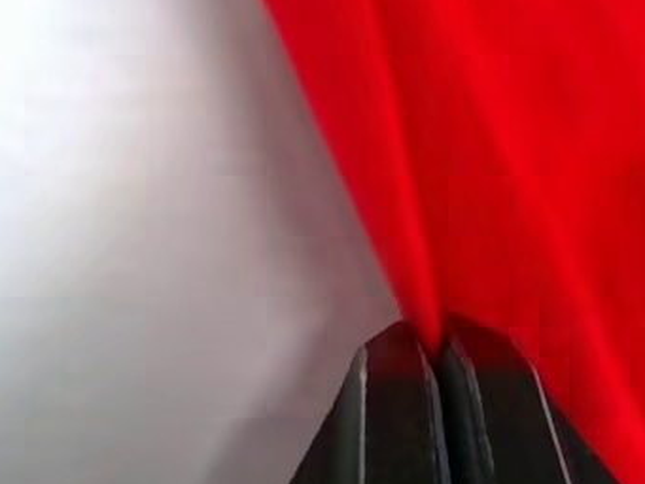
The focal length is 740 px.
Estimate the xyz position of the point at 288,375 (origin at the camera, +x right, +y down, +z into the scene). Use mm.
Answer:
(-4, 18, 99)

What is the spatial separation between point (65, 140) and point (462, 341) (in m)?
0.068

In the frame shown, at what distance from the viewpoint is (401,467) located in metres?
0.063

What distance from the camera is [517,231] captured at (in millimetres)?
106

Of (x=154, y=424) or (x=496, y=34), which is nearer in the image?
(x=154, y=424)

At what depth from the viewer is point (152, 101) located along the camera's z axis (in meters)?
0.117

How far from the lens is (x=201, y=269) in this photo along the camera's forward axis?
105 millimetres

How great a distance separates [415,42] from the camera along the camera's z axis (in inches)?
4.60

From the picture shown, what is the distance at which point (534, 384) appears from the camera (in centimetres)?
7.2

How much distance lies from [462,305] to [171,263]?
0.041 m

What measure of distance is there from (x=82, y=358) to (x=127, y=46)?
0.051 meters

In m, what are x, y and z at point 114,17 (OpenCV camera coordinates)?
(-0.034, -0.036, 0.124)

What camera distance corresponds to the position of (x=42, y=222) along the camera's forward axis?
109 mm

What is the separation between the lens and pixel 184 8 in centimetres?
12.4

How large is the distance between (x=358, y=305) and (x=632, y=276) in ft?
0.143

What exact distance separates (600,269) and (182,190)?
64mm

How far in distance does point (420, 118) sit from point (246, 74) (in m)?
0.028

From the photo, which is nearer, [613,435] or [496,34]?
[613,435]

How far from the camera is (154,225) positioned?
0.108 m

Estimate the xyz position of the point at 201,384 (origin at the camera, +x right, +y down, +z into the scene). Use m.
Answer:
(-0.016, 0.019, 0.099)
